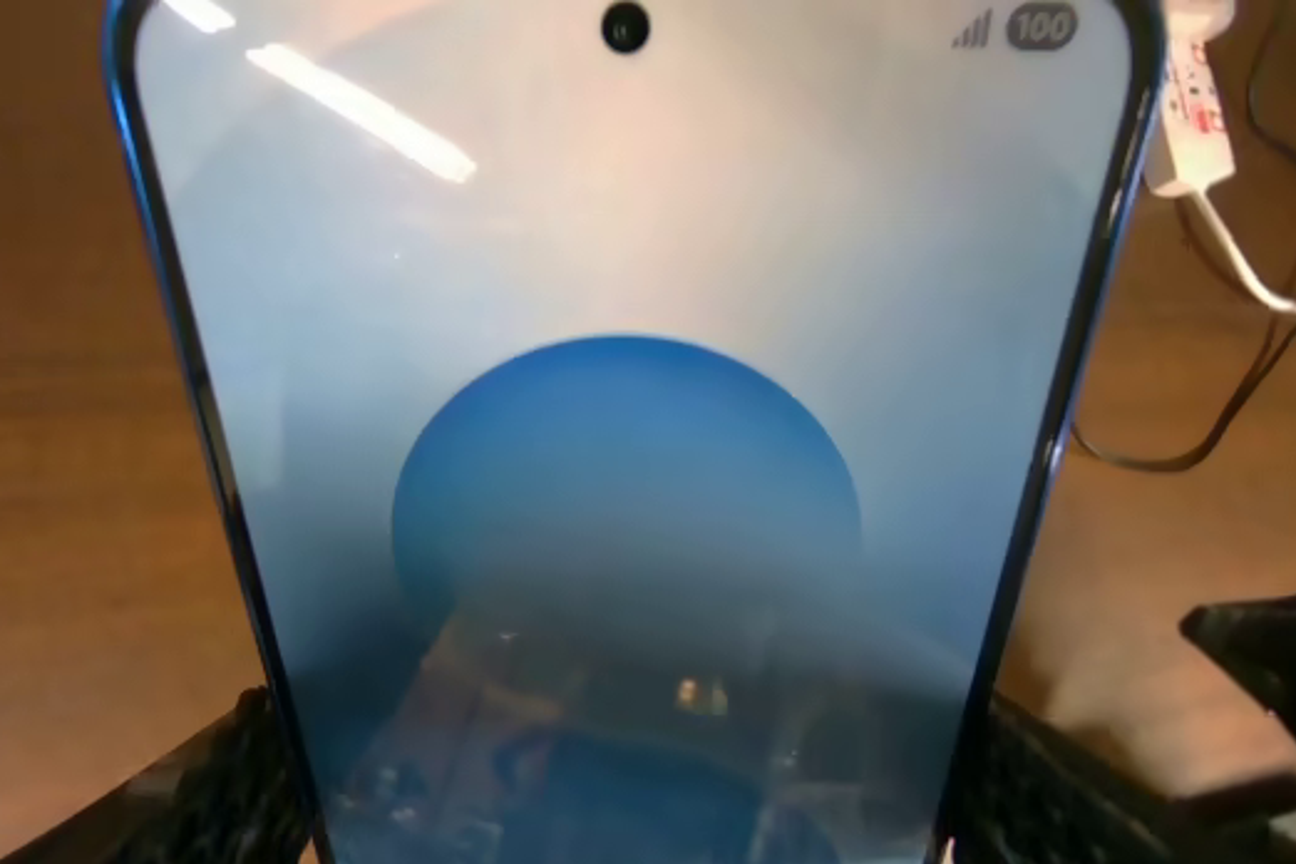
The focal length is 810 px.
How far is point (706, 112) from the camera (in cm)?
6.0
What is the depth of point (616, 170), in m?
0.062
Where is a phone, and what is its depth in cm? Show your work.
Location: (636, 269)
Edges: (207, 445), (1058, 445)
Size in pixels = 1058 - 207 = 851 px
Real size ≈ 7.5 cm
Distance = focal length · real size / size in pixels = 810 · 7.5 / 851 = 7.1 cm
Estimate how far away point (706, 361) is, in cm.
6.8
